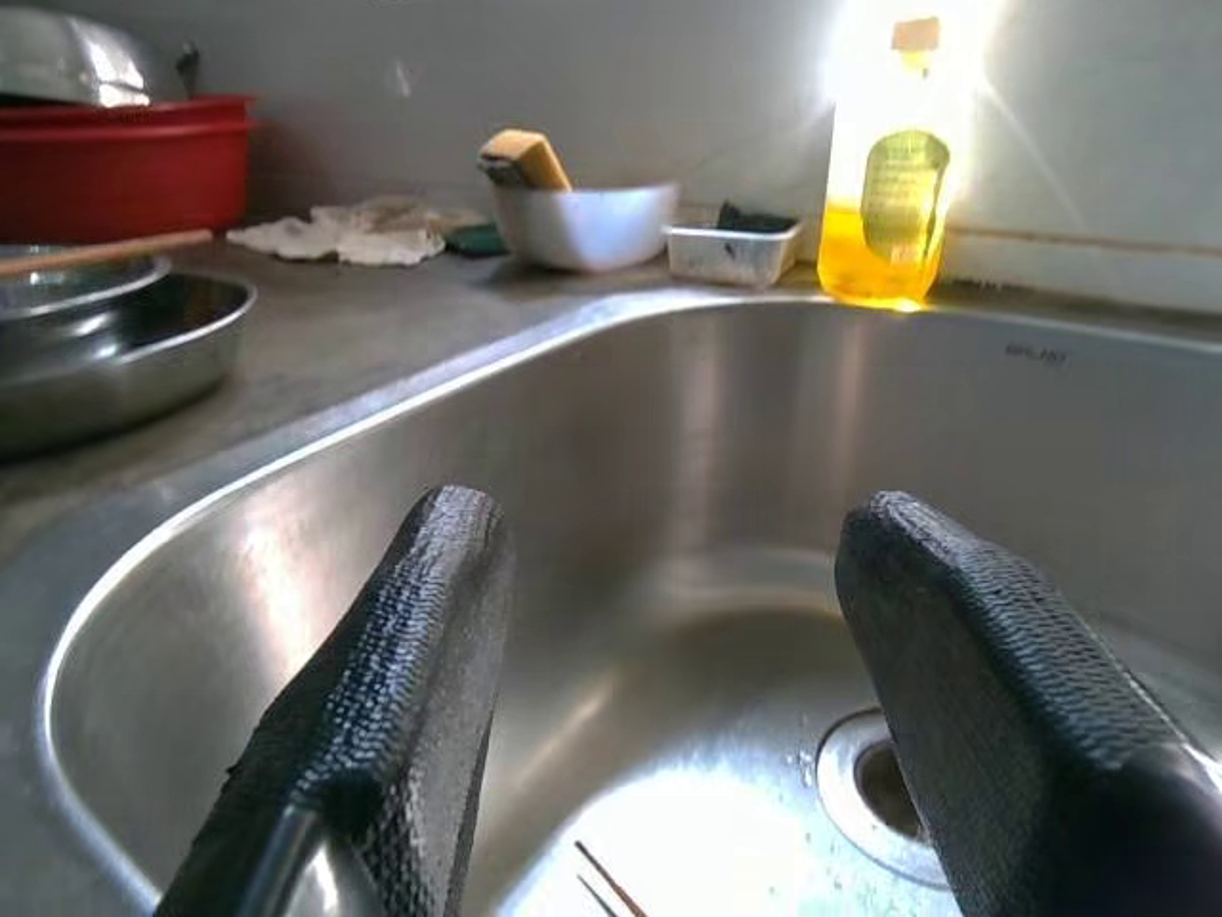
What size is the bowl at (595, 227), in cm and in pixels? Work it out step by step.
Real size ≈ 10.8 cm
Opposite edges: (501, 229), (663, 227)
Apparent size = √((663 - 501)² + (229 - 227)²) = 162 px
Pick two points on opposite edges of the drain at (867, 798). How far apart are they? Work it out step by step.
Real size ≈ 7.8 cm
Opposite edges: (838, 723), (895, 871)
Apparent size = √((895 - 838)² + (871 - 723)²) = 159 px
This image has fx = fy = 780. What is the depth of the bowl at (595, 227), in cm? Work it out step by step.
Depth = focal length · real size / apparent size = 780 · 10.8 / 162 = 52.0 cm
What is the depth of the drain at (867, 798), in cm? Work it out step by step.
Depth = focal length · real size / apparent size = 780 · 7.8 / 159 = 38.3 cm
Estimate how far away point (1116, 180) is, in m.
0.415
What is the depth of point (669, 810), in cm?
37.1
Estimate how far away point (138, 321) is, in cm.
30.0
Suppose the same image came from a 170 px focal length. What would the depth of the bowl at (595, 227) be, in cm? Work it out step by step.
Depth = focal length · real size / apparent size = 170 · 10.8 / 162 = 11.3 cm
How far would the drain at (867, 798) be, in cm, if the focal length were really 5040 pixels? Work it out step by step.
Depth = focal length · real size / apparent size = 5040 · 7.8 / 159 = 247.2 cm
